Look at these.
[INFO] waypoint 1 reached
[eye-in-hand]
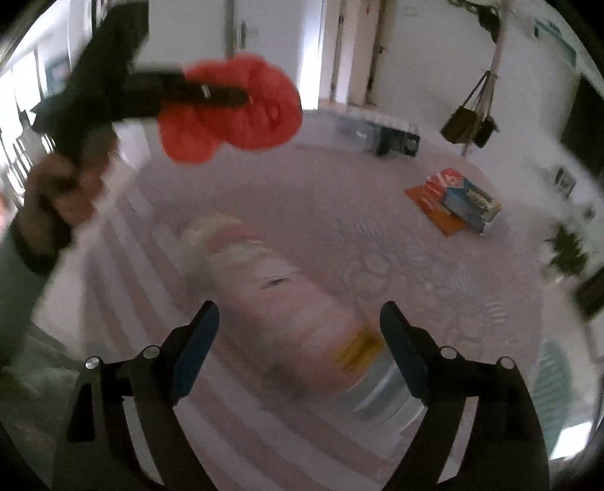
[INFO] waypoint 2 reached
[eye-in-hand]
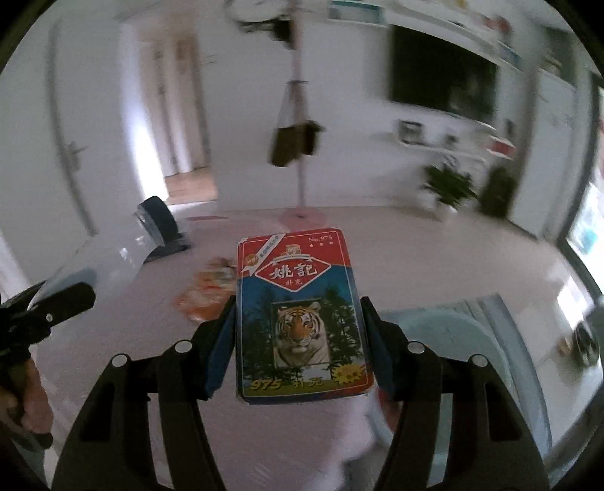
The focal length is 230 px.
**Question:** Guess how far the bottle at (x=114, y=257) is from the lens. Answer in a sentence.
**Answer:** Seen from the camera, the bottle at (x=114, y=257) lies at a depth of 37.8 cm.

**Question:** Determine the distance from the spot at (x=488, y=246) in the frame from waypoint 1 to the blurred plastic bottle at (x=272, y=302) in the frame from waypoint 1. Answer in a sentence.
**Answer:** The straight-line distance between the spot at (x=488, y=246) in the frame from waypoint 1 and the blurred plastic bottle at (x=272, y=302) in the frame from waypoint 1 is 24.9 cm.

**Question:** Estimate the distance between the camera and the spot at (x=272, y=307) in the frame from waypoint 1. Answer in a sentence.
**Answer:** From the look of it, the spot at (x=272, y=307) in the frame from waypoint 1 is 15.5 cm from the camera.

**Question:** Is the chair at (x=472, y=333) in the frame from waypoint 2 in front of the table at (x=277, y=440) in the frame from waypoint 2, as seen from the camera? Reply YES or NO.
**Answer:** NO

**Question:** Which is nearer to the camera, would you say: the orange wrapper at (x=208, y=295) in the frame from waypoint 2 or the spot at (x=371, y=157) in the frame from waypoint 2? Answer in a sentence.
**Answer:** Between the orange wrapper at (x=208, y=295) in the frame from waypoint 2 and the spot at (x=371, y=157) in the frame from waypoint 2, the one closer to the camera is the orange wrapper at (x=208, y=295) in the frame from waypoint 2.

